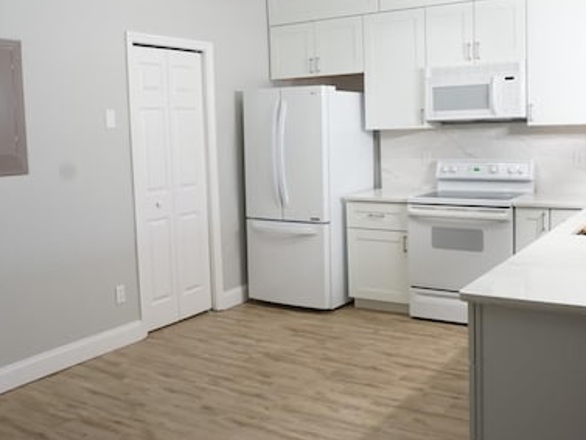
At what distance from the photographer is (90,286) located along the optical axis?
4101mm

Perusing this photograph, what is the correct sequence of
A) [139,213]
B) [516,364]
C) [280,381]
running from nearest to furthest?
[516,364], [280,381], [139,213]

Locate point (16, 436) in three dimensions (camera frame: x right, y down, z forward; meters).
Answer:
(-1.26, 0.99, 3.15)

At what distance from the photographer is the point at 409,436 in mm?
2925

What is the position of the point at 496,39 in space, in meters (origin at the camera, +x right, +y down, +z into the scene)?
(1.40, -1.24, 4.39)

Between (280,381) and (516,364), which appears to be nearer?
(516,364)

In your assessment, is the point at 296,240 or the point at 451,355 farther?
the point at 296,240

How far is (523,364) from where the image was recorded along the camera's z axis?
2000 mm

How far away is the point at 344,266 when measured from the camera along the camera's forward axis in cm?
503

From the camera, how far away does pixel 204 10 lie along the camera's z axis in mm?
4794

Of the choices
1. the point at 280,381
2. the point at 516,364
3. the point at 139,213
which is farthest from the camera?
the point at 139,213

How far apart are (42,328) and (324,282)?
1.94 m

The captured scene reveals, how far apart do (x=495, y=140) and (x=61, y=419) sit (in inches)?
132

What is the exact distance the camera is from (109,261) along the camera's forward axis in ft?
13.8

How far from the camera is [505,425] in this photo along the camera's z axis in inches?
81.0

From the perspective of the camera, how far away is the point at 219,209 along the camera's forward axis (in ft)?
16.5

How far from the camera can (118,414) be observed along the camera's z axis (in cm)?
334

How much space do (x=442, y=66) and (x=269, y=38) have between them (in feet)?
5.08

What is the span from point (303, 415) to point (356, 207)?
6.65ft

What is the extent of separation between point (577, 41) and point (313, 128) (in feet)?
6.15

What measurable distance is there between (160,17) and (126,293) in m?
1.84

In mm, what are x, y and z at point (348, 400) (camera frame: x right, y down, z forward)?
(284, 906, 3346)
